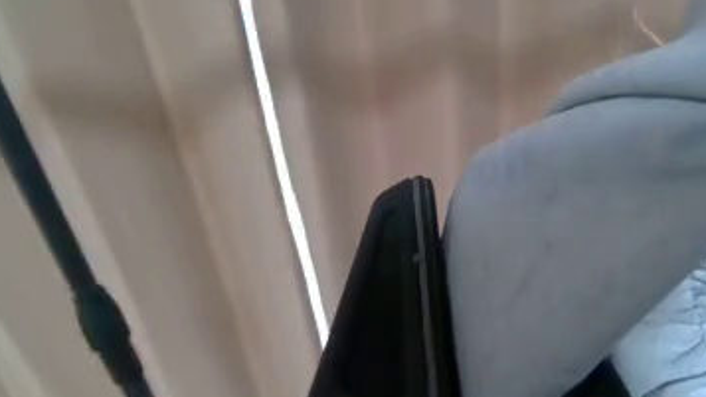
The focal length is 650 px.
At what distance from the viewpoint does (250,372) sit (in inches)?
33.40

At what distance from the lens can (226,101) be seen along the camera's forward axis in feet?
2.04

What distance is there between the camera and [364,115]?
0.63m

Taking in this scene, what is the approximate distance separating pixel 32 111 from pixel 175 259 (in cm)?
21.8

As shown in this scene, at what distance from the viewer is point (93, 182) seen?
66.7 centimetres

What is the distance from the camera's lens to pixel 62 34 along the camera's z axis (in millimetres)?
589

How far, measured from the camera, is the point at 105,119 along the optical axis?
2.100ft

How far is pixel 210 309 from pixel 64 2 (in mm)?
378

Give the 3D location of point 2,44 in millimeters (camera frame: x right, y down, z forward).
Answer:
(-305, -133, 580)

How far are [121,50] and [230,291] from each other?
0.31m

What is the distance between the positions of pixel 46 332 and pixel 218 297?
0.20 meters

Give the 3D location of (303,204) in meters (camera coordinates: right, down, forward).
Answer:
(-0.053, 0.008, 0.686)

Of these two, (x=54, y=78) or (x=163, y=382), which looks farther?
(x=163, y=382)

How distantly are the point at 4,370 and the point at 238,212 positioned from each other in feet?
1.22

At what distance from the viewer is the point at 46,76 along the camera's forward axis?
60.2 cm

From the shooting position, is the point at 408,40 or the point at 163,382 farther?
the point at 163,382

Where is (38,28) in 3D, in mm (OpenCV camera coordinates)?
(-274, -148, 581)

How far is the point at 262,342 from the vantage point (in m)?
0.82

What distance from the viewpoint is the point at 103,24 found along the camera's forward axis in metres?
0.59
